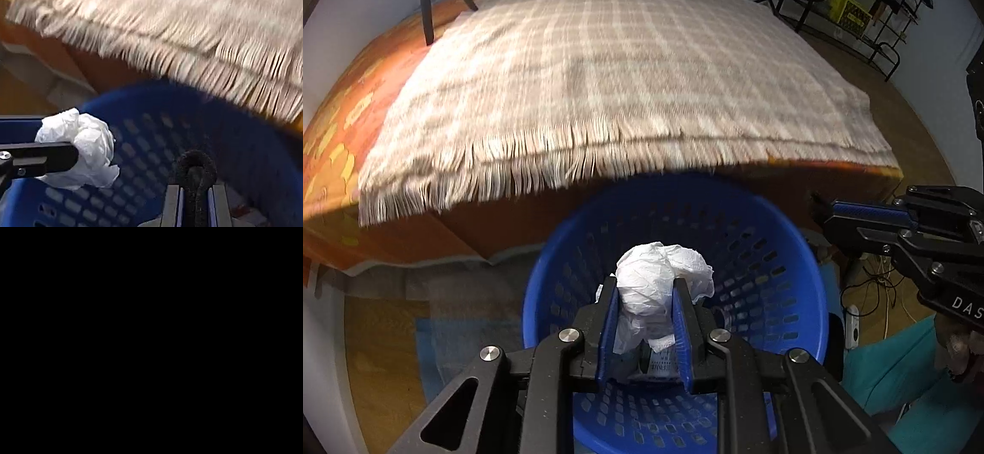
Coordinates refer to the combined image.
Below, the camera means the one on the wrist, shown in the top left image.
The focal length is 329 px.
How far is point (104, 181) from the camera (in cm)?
18.6
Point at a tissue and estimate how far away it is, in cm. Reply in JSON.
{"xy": [83, 148], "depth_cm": 17.8}
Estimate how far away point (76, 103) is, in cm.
64.4
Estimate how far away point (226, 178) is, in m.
0.368
